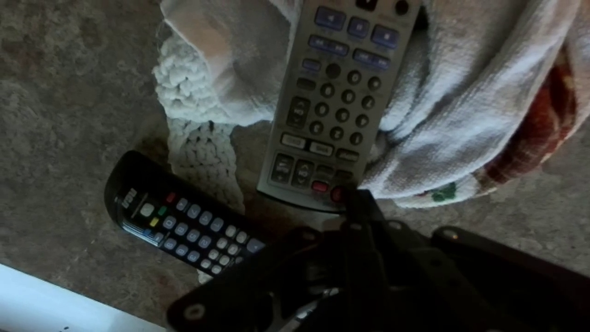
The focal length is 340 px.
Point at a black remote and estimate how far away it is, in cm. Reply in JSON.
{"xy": [158, 208], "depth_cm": 20.6}
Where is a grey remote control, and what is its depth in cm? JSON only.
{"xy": [353, 33], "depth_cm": 14.7}
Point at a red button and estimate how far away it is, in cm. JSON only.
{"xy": [318, 186], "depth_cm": 16.3}
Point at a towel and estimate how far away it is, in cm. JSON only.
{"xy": [488, 107], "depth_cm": 15.8}
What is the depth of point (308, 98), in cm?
15.3
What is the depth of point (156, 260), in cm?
26.2
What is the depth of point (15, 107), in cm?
21.5
